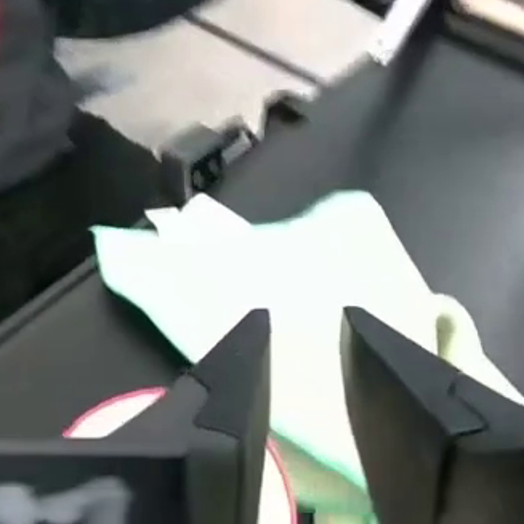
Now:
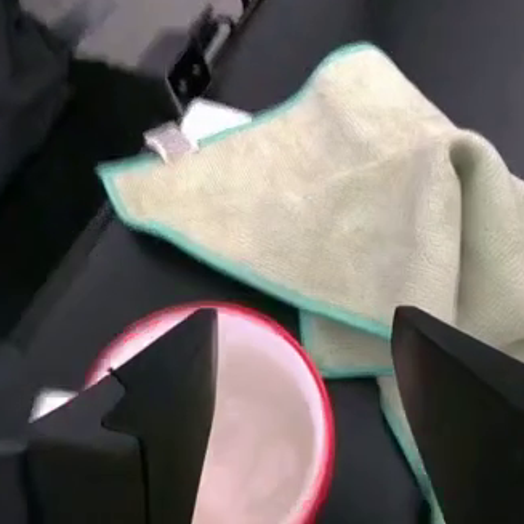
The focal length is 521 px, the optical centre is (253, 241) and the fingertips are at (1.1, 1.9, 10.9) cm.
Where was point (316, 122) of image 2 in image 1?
[311, 248]
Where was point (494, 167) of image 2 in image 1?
[469, 332]
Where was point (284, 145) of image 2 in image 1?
[275, 258]
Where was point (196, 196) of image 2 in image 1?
[180, 279]
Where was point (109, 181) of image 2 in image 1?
[101, 241]
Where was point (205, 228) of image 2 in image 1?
[183, 312]
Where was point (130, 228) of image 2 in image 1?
[108, 287]
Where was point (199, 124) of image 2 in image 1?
[199, 217]
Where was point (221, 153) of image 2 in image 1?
[214, 249]
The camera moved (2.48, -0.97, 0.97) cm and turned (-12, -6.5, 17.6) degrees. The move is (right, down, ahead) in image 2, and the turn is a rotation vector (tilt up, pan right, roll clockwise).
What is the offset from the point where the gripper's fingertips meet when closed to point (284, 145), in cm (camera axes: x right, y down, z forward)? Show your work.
In image 1: (275, 258)
Lens distortion: small
Corrected for the turn = (275, 258) rotated by (12, 6.5, -17.6) degrees = (322, 132)
Parallax in x = 322 - 284 = 38 px
Pixels from centre = 322 - 253 = 69 px
Depth = (focal length × move right - pixels from centre × move ahead) / parallax = (521 × 2.48 - 69 × 0.97) / 38 = (1292.08 - 66.93) / 38 = 1225.15 / 38 = 32.2 cm
Right of the camera = (x - centre x) × depth / focal length = (284 - 253) × 32.2 / 521 = 1.9 cm
Down from the camera = (y - centre y) × depth / focal length = (145 - 241) × 32.2 / 521 = -5.9 cm
From the fingertips = (right, down, depth) - fingertips = (1.9, -5.9, 32.2) - (1.1, 1.9, 10.9) = (0.8, -7.8, 21.3) cm
Between the fingers? no
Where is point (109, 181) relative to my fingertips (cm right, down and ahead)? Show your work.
In image 1: (101, 241)
Lens distortion: small
Corrected for the turn = (101, 241) rotated by (12, 6.5, -17.6) degrees = (151, 170)
Parallax in x = 151 - 109 = 42 px
Pixels from centre = 151 - 253 = -102 px
Depth = (focal length × move right - pixels from centre × move ahead) / parallax = (521 × 2.48 - (-102) × 0.97) / 42 = (1292.08 - (-98.94)) / 42 = 1391.02 / 42 = 33.1 cm
Right of the camera = (x - centre x) × depth / focal length = (109 - 253) × 33.1 / 521 = -9.1 cm
Down from the camera = (y - centre y) × depth / focal length = (181 - 241) × 33.1 / 521 = -3.8 cm
From the fingertips = (right, down, depth) - fingertips = (-9.1, -3.8, 33.1) - (1.1, 1.9, 10.9) = (-10.2, -5.7, 22.2) cm
Between the fingers? no
